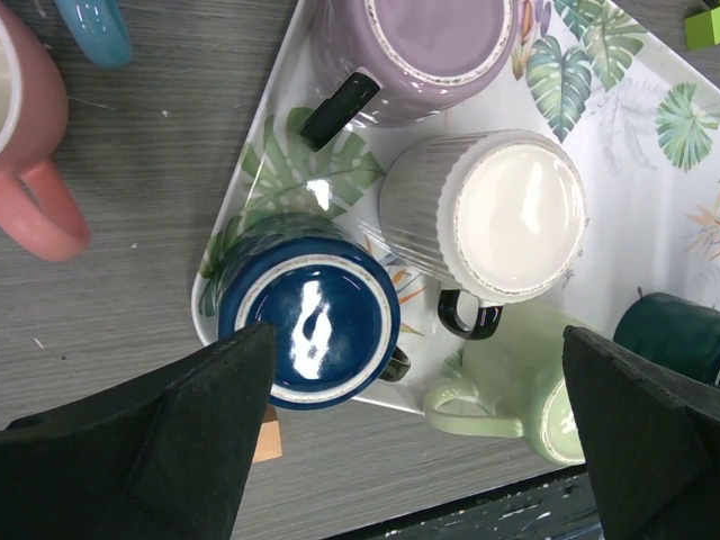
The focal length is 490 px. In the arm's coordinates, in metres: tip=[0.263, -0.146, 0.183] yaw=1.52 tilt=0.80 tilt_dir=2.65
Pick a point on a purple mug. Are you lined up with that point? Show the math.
Purple mug: at (411, 55)
Where the gripper would land if lowered vertically: (351, 286)
Gap right in the image ≈ 0.027 m
Gap up in the image ≈ 0.100 m
Image right, in the arm's axes = (cos(yaw), sin(yaw)) = (cos(1.52), sin(1.52)) = (0.051, 0.999)
Image up, in the arm's axes = (-sin(yaw), cos(yaw)) = (-0.999, 0.051)
Move = gap right × image right + gap up × image up = 0.027 × (0.051, 0.999) + 0.100 × (-0.999, 0.051) = (-0.099, 0.032) m
Target = tip + move = (0.263, -0.146) + (-0.099, 0.032) = (0.164, -0.114) m
Distance to move = √((-0.099)² + 0.032²) = 0.104 m
Lined up (within 0.02 m)? 0.104 ≥ 0.02, so no
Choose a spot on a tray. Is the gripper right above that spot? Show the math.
Tray: at (686, 169)
Where the gripper would land if lowered vertically: (351, 286)
Gap right in the image ≈ 0.307 m
Gap up in the image ≈ 0.063 m
Image right, in the arm's axes = (cos(yaw), sin(yaw)) = (cos(1.52), sin(1.52)) = (0.051, 0.999)
Image up, in the arm's axes = (-sin(yaw), cos(yaw)) = (-0.999, 0.051)
Move = gap right × image right + gap up × image up = 0.307 × (0.051, 0.999) + 0.063 × (-0.999, 0.051) = (-0.047, 0.310) m
Target = tip + move = (0.263, -0.146) + (-0.047, 0.310) = (0.216, 0.164) m
Distance to move = √((-0.047)² + 0.310²) = 0.314 m
Lined up (within 0.02 m)? 0.314 ≥ 0.02, so no
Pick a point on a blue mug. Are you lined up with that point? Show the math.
Blue mug: at (302, 281)
Where the gripper would land if lowered vertically: (351, 286)
Gap right in the image ≈ -0.021 m
Gap up in the image ≈ 0.004 m
Image right, in the arm's axes = (cos(yaw), sin(yaw)) = (cos(1.52), sin(1.52)) = (0.051, 0.999)
Image up, in the arm's axes = (-sin(yaw), cos(yaw)) = (-0.999, 0.051)
Move = gap right × image right + gap up × image up = -0.021 × (0.051, 0.999) + 0.004 × (-0.999, 0.051) = (-0.005, -0.021) m
Target = tip + move = (0.263, -0.146) + (-0.005, -0.021) = (0.258, -0.167) m
Distance to move = √((-0.005)² + (-0.021)²) = 0.022 m
Lined up (within 0.02 m)? 0.022 ≥ 0.02, so no
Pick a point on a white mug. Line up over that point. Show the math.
White mug: at (480, 194)
Where the gripper would land if lowered vertically: (351, 286)
Gap right in the image ≈ 0.057 m
Gap up in the image ≈ 0.042 m
Image right, in the arm's axes = (cos(yaw), sin(yaw)) = (cos(1.52), sin(1.52)) = (0.051, 0.999)
Image up, in the arm's axes = (-sin(yaw), cos(yaw)) = (-0.999, 0.051)
Move = gap right × image right + gap up × image up = 0.057 × (0.051, 0.999) + 0.042 × (-0.999, 0.051) = (-0.039, 0.059) m
Target = tip + move = (0.263, -0.146) + (-0.039, 0.059) = (0.224, -0.087) m
Distance to move = √((-0.039)² + 0.059²) = 0.071 m
Lined up before moving (within 0.02 m)? 0.071 ≥ 0.02, so no
